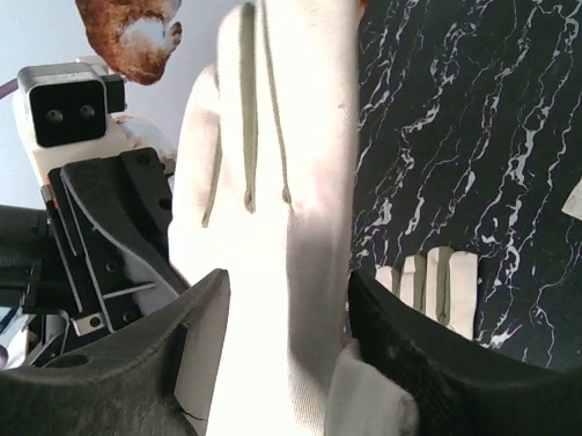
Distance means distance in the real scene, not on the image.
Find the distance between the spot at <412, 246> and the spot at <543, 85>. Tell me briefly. 23.9 centimetres or so.
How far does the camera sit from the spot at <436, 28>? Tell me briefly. 65.6 centimetres.
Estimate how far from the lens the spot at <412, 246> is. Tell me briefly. The depth is 58.0 centimetres.
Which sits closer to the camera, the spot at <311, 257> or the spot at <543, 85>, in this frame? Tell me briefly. Closer: the spot at <311, 257>
